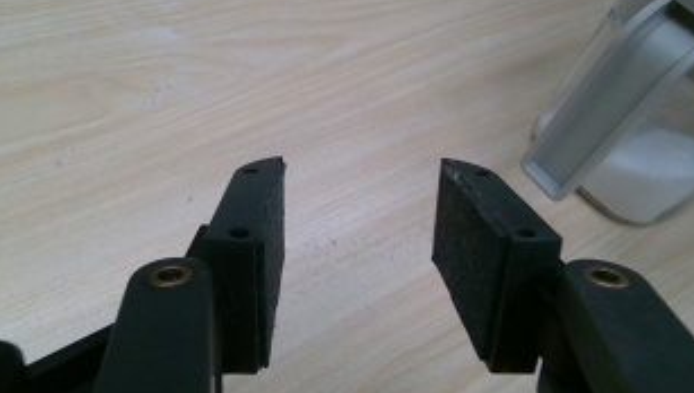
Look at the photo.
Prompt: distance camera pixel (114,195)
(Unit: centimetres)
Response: 18.0 centimetres.

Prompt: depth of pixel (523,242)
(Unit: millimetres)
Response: 79 millimetres.

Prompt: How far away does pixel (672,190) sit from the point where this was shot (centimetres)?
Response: 19.8 centimetres.

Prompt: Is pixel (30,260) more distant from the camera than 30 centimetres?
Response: No.

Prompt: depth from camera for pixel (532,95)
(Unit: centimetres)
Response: 26.4 centimetres.

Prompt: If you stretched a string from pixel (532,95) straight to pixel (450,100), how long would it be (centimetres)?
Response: 4.9 centimetres.

